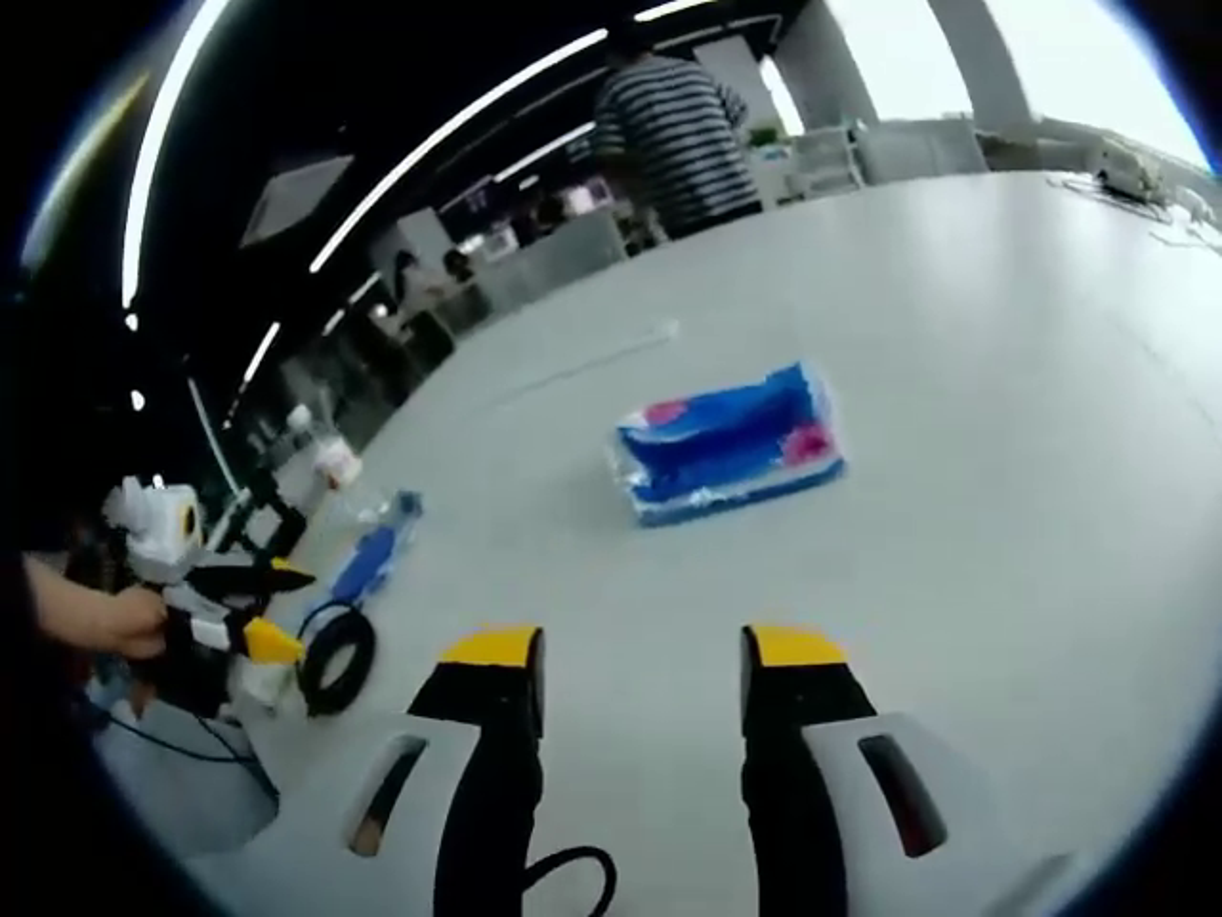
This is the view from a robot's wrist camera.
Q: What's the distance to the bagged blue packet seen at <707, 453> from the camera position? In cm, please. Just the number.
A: 24.8
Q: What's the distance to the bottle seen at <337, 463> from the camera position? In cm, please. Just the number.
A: 39.1
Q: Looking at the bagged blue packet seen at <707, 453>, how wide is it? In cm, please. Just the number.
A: 13.7
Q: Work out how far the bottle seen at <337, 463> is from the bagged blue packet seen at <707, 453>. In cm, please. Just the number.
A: 42.8
